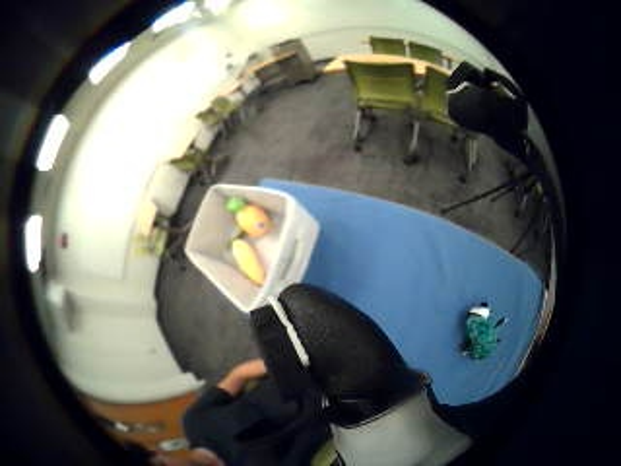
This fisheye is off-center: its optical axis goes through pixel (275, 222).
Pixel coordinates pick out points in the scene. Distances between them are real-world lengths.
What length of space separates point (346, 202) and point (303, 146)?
1.419 meters

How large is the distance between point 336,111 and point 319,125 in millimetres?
332

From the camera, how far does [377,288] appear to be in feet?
0.941

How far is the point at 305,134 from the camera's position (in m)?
1.615

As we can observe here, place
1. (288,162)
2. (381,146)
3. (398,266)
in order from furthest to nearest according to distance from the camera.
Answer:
(288,162) → (381,146) → (398,266)

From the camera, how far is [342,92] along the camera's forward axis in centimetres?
164.3

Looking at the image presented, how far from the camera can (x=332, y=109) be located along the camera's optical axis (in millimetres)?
1580

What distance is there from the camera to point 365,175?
1.113 m

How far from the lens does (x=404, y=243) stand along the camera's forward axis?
11.24 inches

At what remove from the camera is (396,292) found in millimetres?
261

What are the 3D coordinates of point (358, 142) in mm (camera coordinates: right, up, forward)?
(759, 743, 1178)

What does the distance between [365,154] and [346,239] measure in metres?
1.232

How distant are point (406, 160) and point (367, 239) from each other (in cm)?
121.0

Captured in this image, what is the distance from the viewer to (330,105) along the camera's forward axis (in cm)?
162.3

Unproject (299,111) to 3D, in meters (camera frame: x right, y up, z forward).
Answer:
(0.349, 1.624, 1.859)

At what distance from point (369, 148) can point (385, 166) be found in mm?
248

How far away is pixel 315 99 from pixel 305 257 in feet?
8.172

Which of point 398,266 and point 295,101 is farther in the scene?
point 295,101

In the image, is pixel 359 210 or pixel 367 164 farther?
pixel 367 164

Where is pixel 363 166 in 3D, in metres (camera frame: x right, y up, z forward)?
(0.767, 0.498, 1.147)

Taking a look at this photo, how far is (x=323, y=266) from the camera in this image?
0.366 metres

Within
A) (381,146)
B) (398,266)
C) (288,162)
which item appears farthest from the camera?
(288,162)

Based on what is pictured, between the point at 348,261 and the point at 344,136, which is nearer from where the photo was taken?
the point at 348,261
